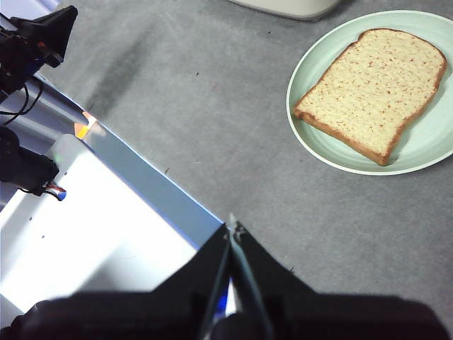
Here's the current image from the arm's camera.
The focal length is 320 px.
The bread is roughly 11 cm across.
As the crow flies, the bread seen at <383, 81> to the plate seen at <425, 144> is 8 cm.
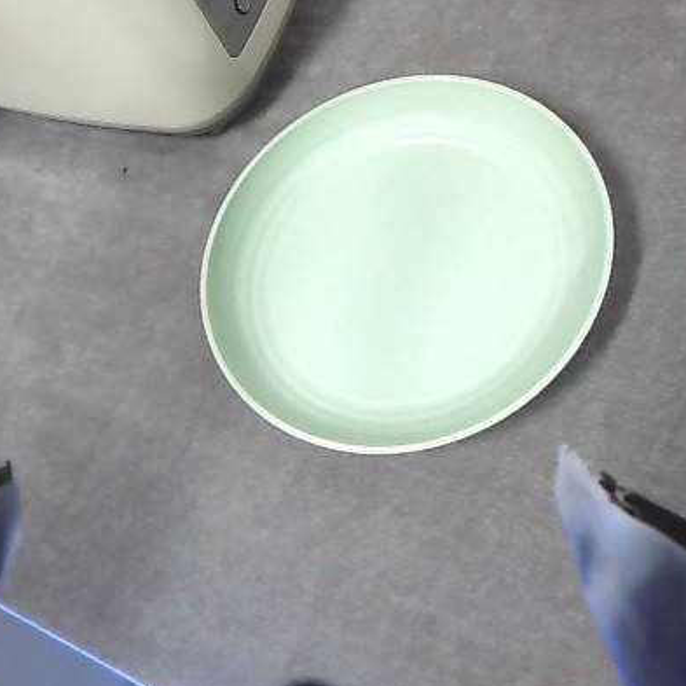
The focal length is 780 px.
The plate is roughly 20 cm across.
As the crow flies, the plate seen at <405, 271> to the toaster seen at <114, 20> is 18 cm.
